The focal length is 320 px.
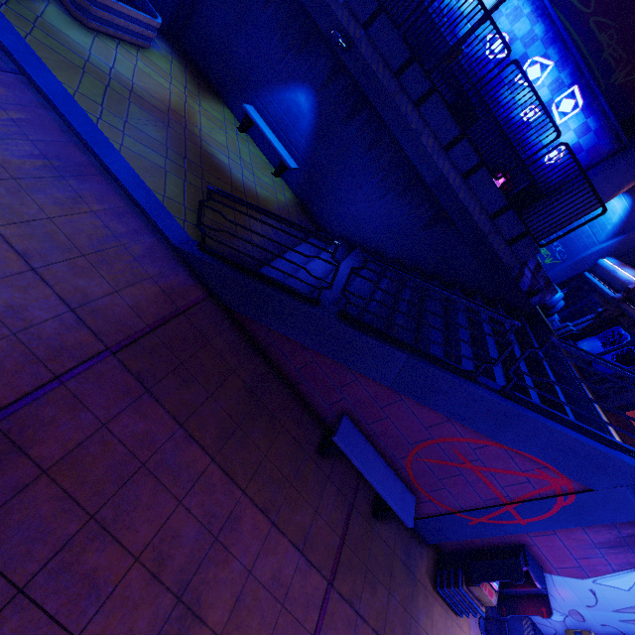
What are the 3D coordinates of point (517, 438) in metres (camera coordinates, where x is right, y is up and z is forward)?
(3.41, -2.06, 5.42)

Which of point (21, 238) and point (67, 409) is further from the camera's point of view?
point (21, 238)

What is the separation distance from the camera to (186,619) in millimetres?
3633

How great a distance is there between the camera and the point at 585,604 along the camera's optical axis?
22.7 feet

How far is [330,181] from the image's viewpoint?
1088 cm

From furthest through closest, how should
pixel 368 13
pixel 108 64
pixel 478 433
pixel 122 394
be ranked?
pixel 368 13 > pixel 108 64 > pixel 478 433 > pixel 122 394

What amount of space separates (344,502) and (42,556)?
4.68 m

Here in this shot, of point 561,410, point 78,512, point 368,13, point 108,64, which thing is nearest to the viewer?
point 78,512

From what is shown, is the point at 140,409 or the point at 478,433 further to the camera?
the point at 478,433

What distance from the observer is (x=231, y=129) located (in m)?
10.4

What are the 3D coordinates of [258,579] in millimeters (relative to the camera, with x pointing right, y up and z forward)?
(-818, -3636, 4398)

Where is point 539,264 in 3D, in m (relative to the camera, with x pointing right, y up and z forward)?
(7.38, 1.77, 10.56)

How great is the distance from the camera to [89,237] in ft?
16.6

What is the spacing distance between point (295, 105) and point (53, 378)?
10.2m

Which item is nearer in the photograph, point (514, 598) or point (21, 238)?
point (21, 238)

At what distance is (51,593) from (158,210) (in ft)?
18.8

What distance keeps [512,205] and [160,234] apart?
31.8ft

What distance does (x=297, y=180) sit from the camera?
11.2 metres

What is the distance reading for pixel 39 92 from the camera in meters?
5.69

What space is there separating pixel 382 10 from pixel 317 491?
12.0 metres

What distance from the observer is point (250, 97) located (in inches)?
418

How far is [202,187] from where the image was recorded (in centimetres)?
772

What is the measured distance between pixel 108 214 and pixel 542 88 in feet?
53.8
